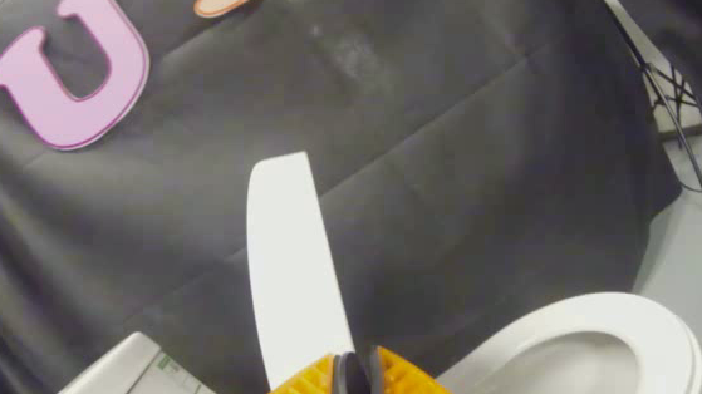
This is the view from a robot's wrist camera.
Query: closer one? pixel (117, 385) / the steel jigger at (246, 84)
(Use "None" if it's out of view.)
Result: None
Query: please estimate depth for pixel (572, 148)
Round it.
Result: 75 centimeters or so.
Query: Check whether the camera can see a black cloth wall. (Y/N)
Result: Y.
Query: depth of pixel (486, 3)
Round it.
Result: Estimated at 71 centimeters.
